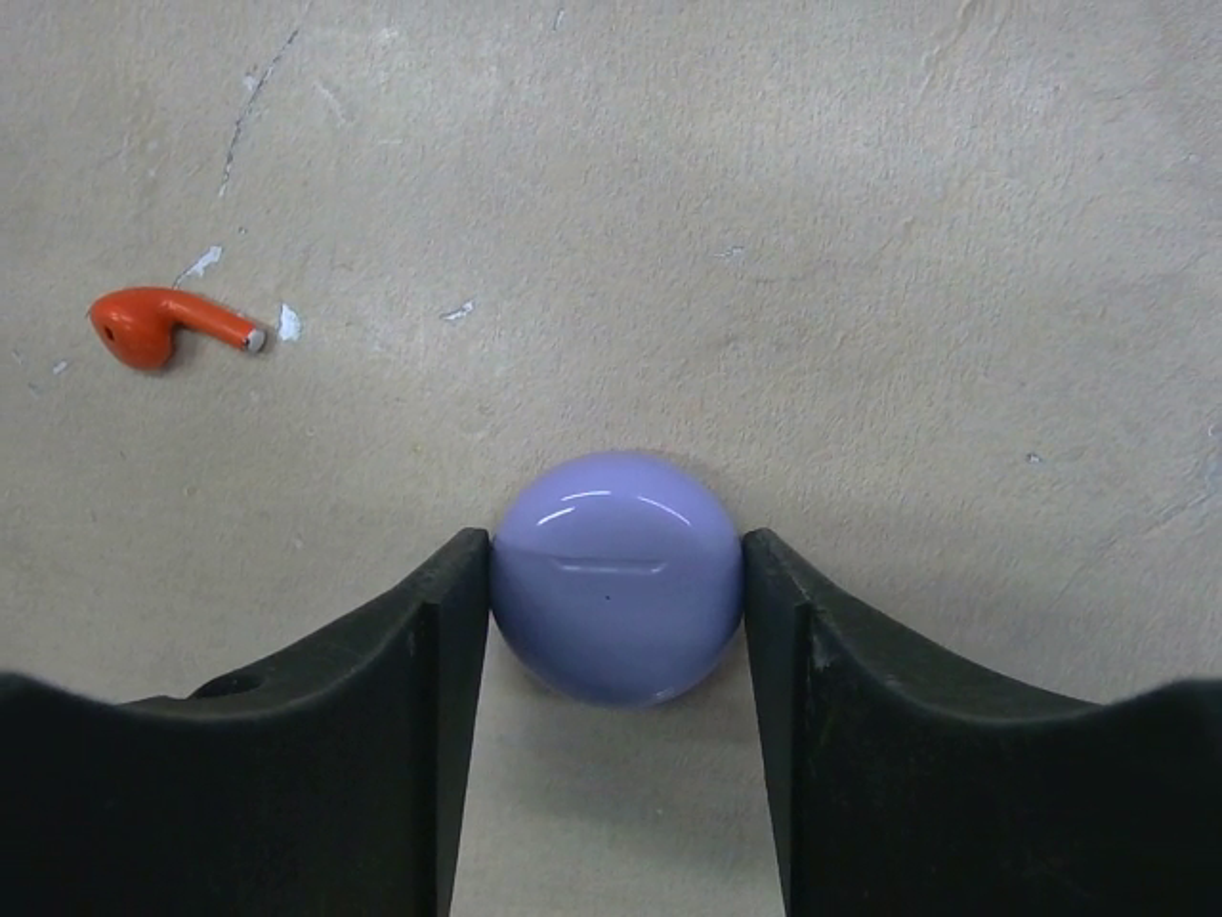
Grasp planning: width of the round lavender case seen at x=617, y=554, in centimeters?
Approximately 4.4 centimeters

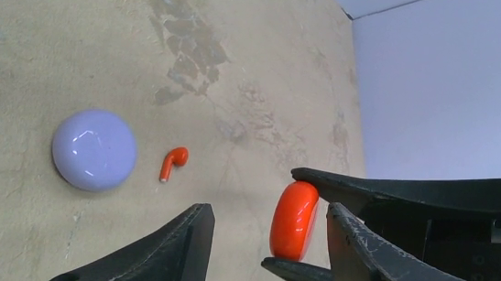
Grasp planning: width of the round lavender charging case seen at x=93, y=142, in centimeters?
Approximately 4.7 centimeters

